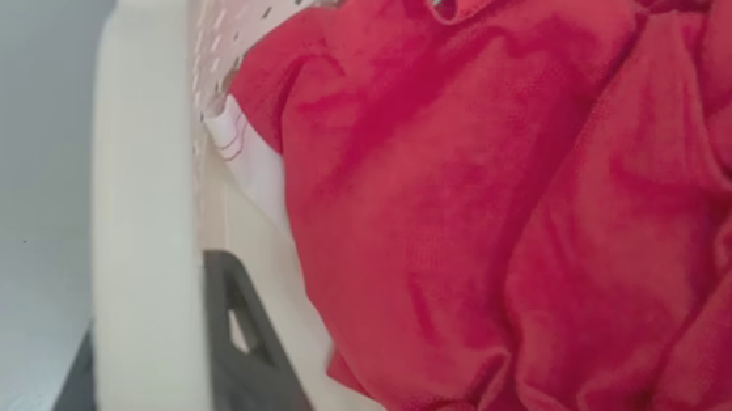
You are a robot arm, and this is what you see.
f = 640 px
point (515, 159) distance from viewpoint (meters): 0.21
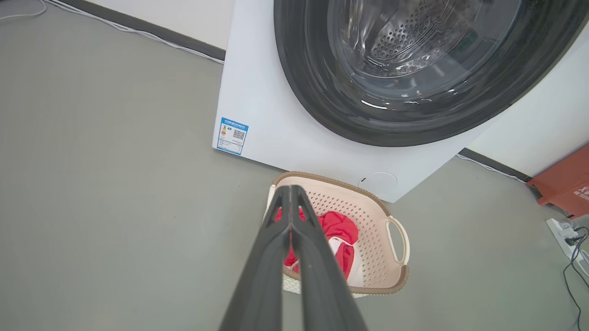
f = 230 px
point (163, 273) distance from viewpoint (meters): 0.42
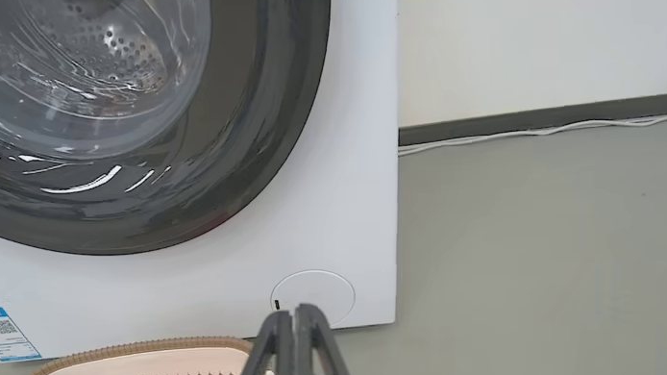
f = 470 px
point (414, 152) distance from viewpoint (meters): 1.14
